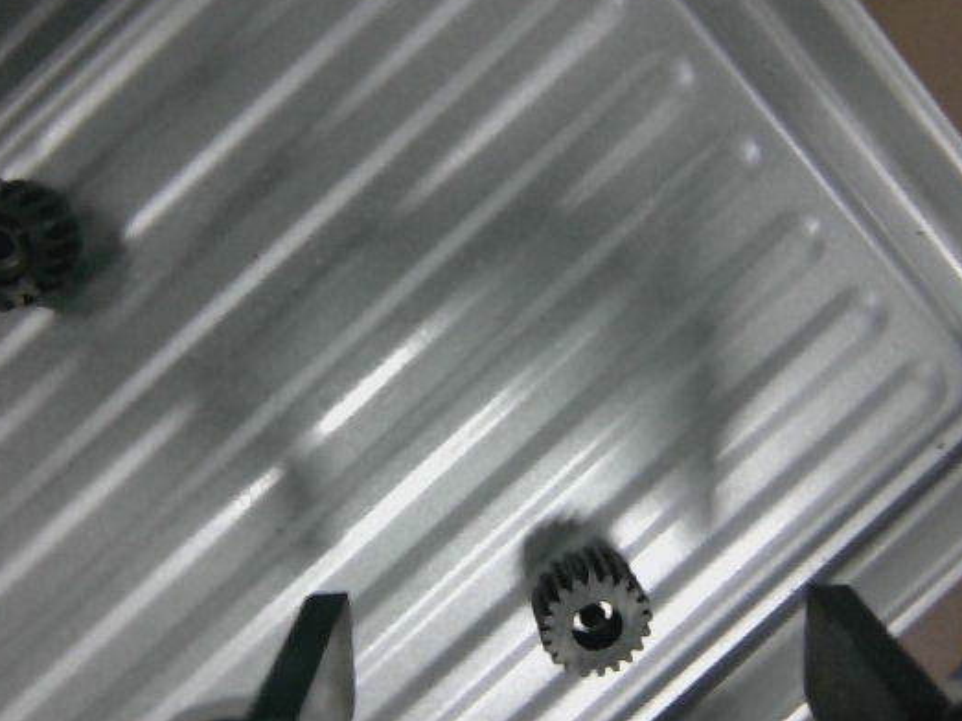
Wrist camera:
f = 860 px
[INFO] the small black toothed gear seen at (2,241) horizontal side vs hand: left
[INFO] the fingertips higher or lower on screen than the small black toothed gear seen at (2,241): lower
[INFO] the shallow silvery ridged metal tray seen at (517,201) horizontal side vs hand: left
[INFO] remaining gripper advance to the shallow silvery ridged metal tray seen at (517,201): 9 millimeters
